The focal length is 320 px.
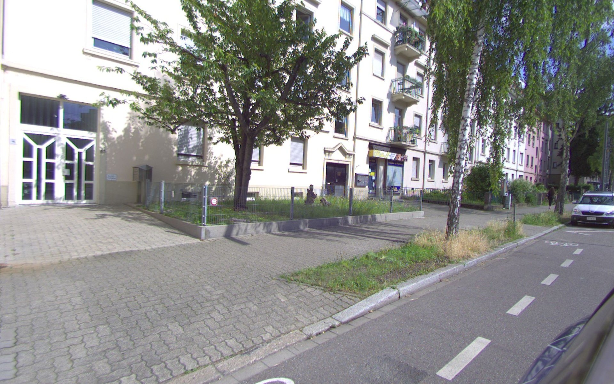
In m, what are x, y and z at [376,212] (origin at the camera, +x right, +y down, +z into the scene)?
(2.65, 0.83, 11.42)

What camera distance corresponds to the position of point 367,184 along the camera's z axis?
66.9 feet

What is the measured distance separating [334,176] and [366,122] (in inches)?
168

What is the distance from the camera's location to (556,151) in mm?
60907

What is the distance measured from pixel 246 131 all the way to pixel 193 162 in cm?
445

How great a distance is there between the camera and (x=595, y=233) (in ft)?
37.7

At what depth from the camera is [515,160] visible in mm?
43392

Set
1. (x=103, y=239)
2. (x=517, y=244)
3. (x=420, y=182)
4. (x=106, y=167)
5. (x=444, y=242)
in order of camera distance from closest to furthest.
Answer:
(x=103, y=239), (x=444, y=242), (x=517, y=244), (x=106, y=167), (x=420, y=182)

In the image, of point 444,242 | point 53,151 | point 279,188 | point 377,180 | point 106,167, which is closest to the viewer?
point 444,242

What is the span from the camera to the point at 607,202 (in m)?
14.3

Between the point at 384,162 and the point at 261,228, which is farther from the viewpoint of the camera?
the point at 384,162

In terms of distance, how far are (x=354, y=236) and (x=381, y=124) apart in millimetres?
15102

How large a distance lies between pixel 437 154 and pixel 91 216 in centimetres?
2587

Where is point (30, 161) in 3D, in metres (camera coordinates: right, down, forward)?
(-8.12, -0.77, 9.47)

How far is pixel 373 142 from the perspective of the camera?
2059 cm

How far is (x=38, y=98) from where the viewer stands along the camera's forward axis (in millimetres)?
9517

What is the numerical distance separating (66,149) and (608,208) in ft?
69.4

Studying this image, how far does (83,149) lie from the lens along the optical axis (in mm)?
10356

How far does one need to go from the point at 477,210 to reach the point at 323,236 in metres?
14.4

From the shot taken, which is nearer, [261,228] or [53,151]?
[261,228]

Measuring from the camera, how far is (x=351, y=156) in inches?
766

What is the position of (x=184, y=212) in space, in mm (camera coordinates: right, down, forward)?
(-3045, 607, 8170)
